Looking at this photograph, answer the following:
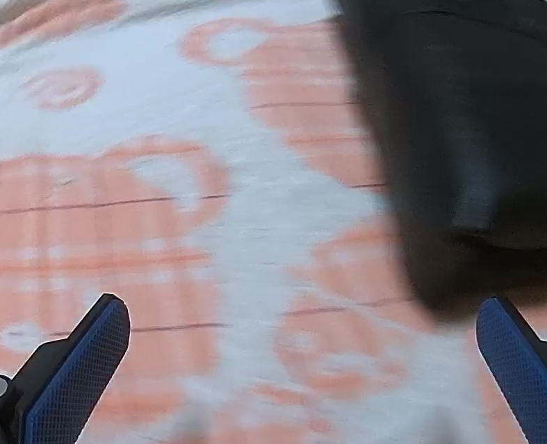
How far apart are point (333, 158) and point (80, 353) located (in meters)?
0.212

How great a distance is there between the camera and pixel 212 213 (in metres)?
0.236

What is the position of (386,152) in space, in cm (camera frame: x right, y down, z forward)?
(6.3, -3.9, 23.2)

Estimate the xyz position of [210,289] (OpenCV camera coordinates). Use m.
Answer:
(-0.031, 0.033, 0.207)

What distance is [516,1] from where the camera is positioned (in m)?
0.253

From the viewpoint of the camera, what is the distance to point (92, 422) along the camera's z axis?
160 mm

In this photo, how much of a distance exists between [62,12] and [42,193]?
24.0cm

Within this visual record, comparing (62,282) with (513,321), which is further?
(62,282)

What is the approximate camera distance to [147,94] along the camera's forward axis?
297 mm

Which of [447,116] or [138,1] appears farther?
[138,1]

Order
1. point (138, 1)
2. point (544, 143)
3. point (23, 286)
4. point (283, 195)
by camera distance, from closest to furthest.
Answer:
point (544, 143), point (23, 286), point (283, 195), point (138, 1)

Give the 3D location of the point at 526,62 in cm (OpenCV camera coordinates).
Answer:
(14.7, -9.1, 20.4)

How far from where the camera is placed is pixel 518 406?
0.079 metres

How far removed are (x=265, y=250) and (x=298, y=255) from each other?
1.7 centimetres

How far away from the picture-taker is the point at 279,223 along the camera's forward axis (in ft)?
0.767

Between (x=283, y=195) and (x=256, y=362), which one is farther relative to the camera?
(x=283, y=195)

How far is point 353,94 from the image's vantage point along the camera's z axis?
1.025ft

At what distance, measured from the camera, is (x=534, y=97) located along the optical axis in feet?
0.617

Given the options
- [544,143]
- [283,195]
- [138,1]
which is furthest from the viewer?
[138,1]

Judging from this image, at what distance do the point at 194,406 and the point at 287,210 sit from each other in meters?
0.119

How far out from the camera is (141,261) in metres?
0.214

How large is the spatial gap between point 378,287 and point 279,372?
2.66 inches
